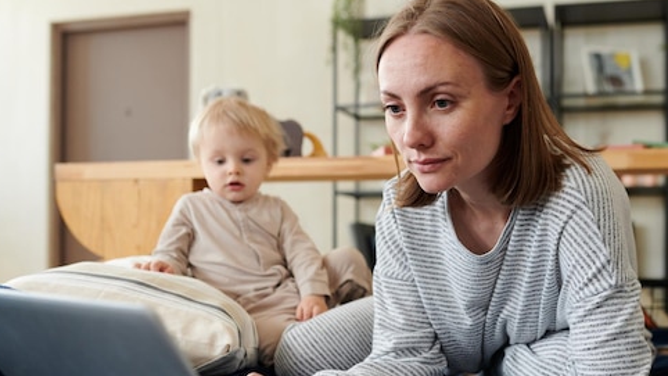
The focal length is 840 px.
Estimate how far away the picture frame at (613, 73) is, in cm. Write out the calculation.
Opposite edges: (584, 71), (641, 71)
True size: about 27.2 cm
Size in the image = 641 - 584 = 57 px
Depth = focal length * true size / size in the image = 840 * 27.2 / 57 = 400.8 cm
